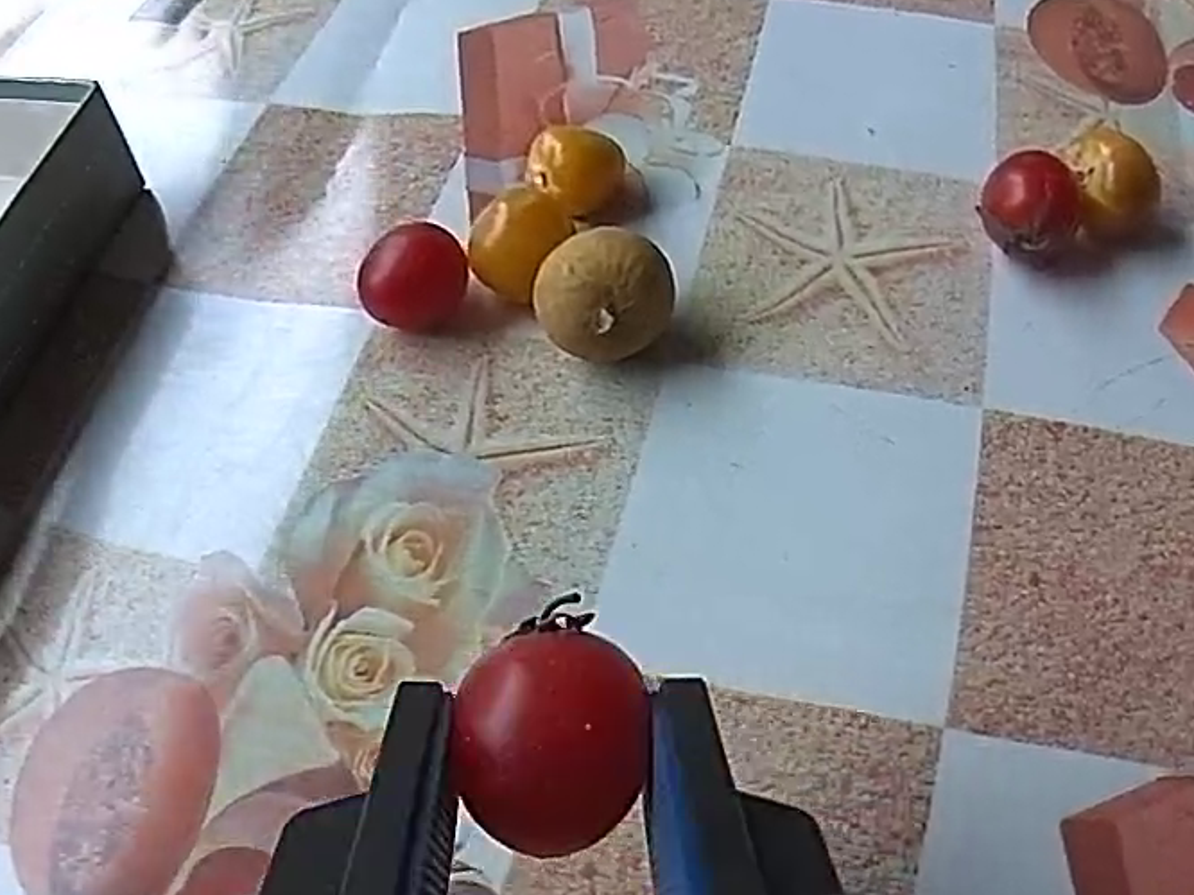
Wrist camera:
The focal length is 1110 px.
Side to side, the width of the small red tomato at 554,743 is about 21 millimeters.
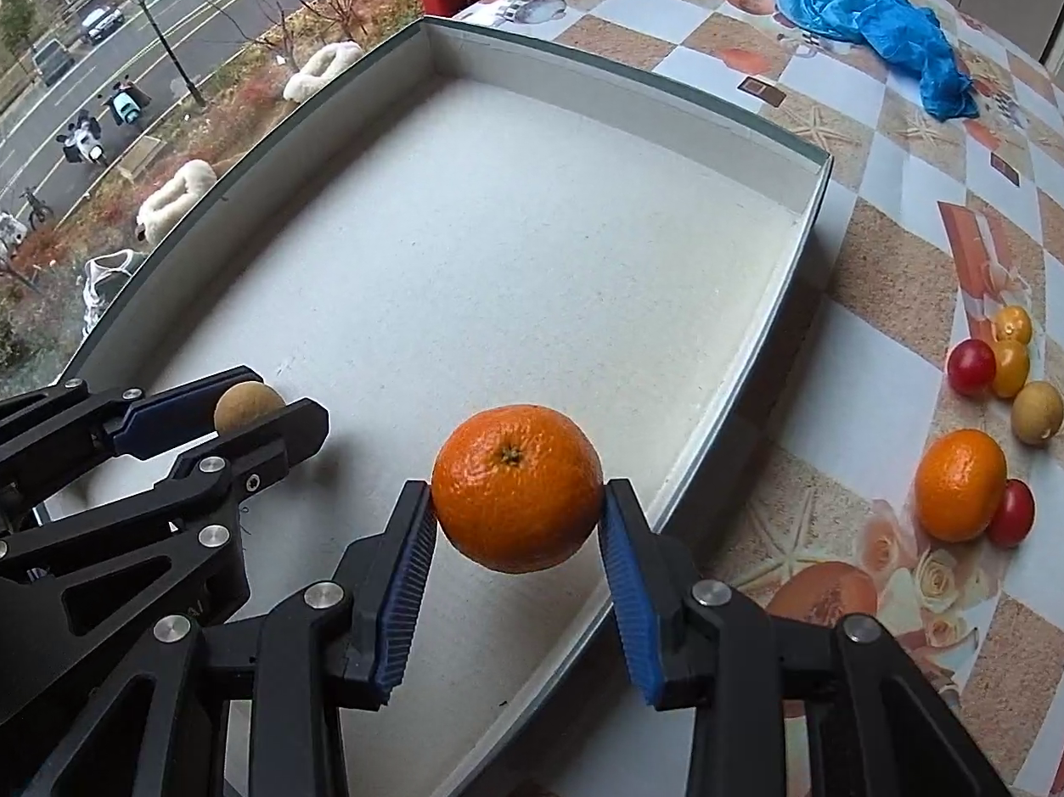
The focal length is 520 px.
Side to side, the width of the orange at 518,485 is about 38 millimeters.
